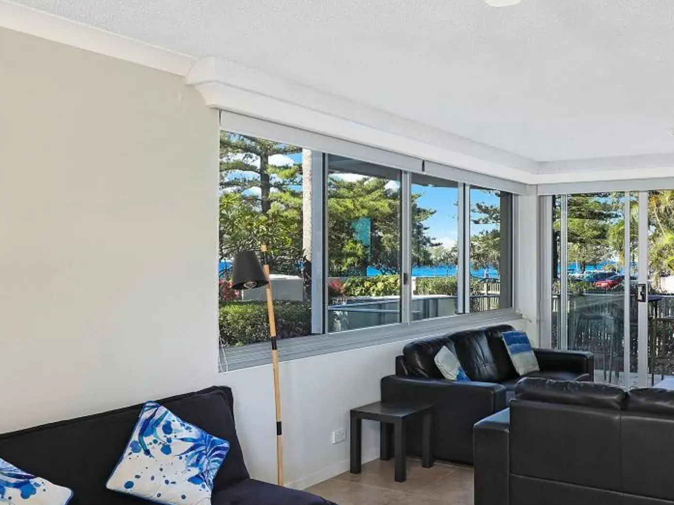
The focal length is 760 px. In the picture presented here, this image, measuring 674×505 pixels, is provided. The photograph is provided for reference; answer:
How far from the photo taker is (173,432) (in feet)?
11.1

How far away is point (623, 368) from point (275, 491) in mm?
5163

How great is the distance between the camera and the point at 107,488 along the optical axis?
3173 mm

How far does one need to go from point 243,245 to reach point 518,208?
419 cm

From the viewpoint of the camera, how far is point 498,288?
306 inches

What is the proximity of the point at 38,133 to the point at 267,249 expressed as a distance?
5.26ft

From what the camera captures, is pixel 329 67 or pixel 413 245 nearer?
pixel 329 67

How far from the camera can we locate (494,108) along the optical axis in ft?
16.3

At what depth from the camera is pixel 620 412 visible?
338 cm

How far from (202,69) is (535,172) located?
14.2 ft

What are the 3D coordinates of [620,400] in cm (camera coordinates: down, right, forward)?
(70, 135, 340)

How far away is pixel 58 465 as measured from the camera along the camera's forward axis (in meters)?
3.08

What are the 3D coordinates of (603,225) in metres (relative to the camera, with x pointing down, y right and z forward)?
(-0.29, 2.78, 7.68)

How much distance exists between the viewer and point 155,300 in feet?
12.8

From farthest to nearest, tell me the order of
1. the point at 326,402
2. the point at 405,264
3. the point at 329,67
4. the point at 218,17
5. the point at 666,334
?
1. the point at 666,334
2. the point at 405,264
3. the point at 326,402
4. the point at 329,67
5. the point at 218,17

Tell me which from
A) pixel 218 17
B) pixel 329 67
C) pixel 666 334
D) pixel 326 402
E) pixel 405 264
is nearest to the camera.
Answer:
pixel 218 17

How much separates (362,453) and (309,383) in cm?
79

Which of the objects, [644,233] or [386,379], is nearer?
[386,379]

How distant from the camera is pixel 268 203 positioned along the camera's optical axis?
4782mm

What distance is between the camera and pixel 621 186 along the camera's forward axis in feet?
23.8

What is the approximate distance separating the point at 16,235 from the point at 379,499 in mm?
2432

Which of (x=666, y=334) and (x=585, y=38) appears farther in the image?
(x=666, y=334)

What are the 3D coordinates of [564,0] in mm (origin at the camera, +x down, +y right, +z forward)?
(-976, 894, 2995)
